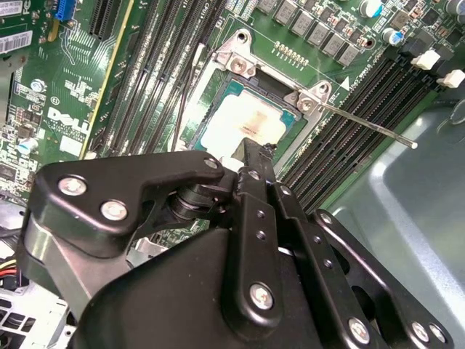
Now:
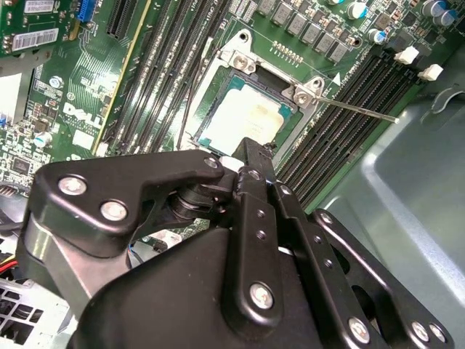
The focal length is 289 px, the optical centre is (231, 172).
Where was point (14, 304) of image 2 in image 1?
[6, 312]
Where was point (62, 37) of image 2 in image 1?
[38, 39]
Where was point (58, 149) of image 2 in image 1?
[45, 155]
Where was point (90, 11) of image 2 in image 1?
[70, 9]
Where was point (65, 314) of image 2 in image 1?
[58, 322]
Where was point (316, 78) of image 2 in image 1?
[322, 83]
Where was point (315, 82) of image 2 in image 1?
[322, 87]
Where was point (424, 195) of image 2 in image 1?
[439, 217]
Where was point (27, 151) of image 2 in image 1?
[13, 157]
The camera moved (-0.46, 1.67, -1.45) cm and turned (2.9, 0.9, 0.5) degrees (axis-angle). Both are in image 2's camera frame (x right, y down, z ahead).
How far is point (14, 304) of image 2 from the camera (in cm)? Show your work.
Same point in image 1: (6, 312)
Lens distortion: small
Without the rotation = (6, 312) rotated by (-2.9, -0.9, -0.5) degrees = (-6, 335)
Disparity in y = 335 - 304 = 31 px
Pixels from centre = 335 - 172 = 163 px
Depth = (focal length × move down - pixels from centre × move ahead) / disparity = (289 × 1.67 - 163 × (-1.45)) / 31 = (482.63 - (-236.35)) / 31 = 718.98 / 31 = 23.2 cm
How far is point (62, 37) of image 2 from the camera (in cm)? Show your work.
Same point in image 1: (38, 39)
Lens distortion: small
Without the rotation = (38, 39) rotated by (-2.9, -0.9, -0.5) degrees = (35, 57)
Disparity in x = 35 - 62 = -27 px
Pixels from centre = 35 - 231 = -196 px
Depth = (focal length × move right - pixels from centre × move ahead) / disparity = (289 × (-0.46) - (-196) × (-1.45)) / (-27) = (-132.94 - 284.2) / (-27) = -417.14 / (-27) = 15.4 cm
